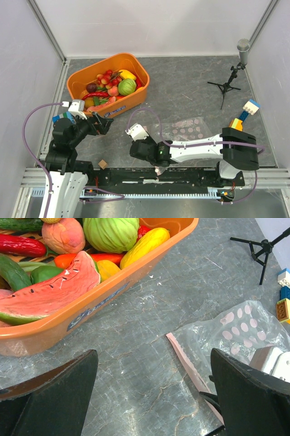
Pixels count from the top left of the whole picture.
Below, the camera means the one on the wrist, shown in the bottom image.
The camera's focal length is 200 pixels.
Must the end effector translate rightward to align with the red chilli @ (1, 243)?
No.
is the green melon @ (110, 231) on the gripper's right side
No.
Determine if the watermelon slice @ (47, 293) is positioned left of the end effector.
Yes.
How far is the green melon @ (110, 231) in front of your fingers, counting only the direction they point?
22.8 cm along the approach axis.
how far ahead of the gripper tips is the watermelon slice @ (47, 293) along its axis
About 9.7 cm.
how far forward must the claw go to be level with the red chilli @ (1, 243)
I'd say 19.6 cm.
